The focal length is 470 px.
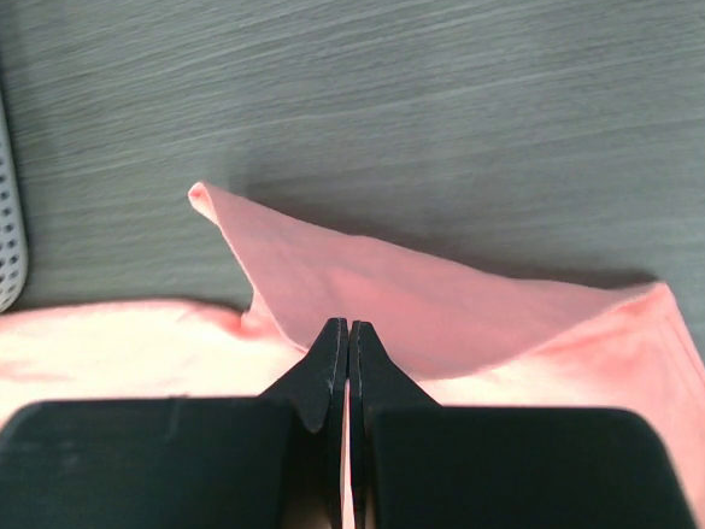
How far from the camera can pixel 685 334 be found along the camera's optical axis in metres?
0.220

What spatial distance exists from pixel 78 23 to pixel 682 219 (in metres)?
0.363

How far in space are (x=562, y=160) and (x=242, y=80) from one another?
0.589ft

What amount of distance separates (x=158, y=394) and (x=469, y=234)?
9.50 inches

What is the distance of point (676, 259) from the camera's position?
0.218 metres

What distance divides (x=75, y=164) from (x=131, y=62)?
0.082m

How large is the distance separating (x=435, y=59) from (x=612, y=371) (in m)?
0.179

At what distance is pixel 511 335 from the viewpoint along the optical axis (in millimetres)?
234

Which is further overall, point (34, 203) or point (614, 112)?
point (34, 203)

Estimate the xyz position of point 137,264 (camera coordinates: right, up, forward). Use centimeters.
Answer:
(-14.5, 0.0, 31.9)

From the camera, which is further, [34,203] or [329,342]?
[34,203]

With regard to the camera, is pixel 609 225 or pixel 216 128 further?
pixel 216 128

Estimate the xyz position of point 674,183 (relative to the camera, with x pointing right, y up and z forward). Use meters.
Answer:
(0.148, 0.037, 0.214)

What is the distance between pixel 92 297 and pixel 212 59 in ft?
0.614

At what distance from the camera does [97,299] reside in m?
0.336

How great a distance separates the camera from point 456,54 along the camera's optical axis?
0.234 m

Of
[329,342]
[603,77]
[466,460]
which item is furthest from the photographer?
[603,77]

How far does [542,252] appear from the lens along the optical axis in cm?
23.6

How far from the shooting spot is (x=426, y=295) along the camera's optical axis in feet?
0.822

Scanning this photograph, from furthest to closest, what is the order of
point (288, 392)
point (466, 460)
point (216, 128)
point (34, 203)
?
point (34, 203), point (216, 128), point (288, 392), point (466, 460)

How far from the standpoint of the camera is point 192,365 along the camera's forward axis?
0.319m

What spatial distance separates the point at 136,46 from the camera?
0.954 feet

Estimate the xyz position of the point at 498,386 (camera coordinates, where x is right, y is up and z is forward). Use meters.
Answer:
(0.079, -0.066, 0.252)
